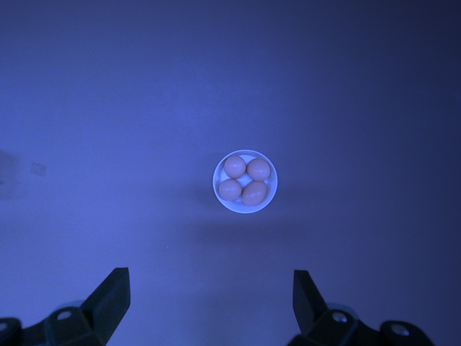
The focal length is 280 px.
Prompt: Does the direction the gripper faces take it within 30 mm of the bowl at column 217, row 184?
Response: Yes

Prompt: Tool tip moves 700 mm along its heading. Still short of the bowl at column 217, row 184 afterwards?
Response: No

